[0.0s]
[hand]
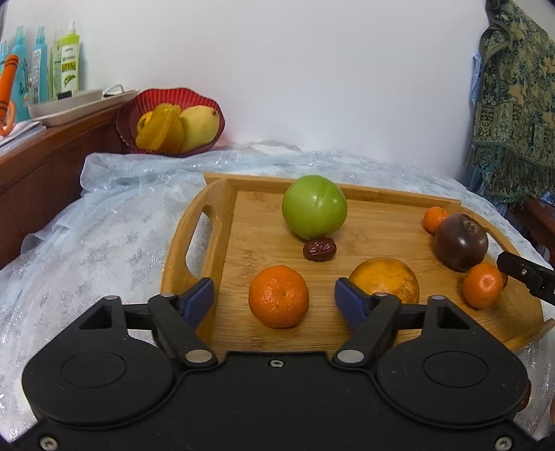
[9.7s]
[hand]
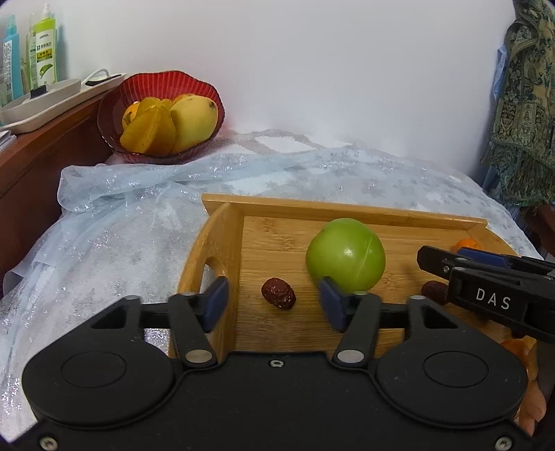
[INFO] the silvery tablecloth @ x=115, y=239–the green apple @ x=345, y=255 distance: 219 millimeters
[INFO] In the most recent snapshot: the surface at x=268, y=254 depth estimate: 227 millimeters
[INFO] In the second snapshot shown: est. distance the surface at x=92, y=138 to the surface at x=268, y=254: 360 millimeters
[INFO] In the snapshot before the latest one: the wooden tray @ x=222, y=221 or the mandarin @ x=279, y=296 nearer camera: The mandarin
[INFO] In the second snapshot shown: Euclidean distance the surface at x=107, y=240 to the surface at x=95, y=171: 96 millimeters
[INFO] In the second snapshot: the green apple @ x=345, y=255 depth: 168 millimeters
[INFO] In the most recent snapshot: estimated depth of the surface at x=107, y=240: 226 millimeters
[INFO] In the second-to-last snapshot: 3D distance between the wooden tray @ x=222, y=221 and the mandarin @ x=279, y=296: 115 millimeters
